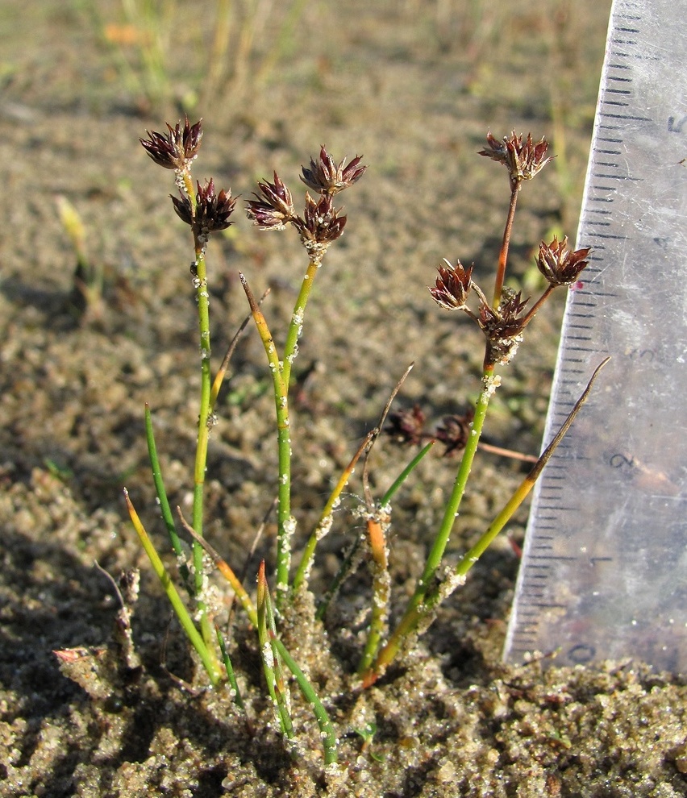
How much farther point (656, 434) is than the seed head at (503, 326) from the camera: 2 cm.
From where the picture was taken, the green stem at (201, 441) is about 12 cm away.
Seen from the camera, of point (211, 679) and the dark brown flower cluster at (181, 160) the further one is point (211, 679).
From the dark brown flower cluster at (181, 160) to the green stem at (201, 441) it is 3 cm.
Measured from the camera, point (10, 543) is 16 cm away.
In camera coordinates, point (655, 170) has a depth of 12 cm.
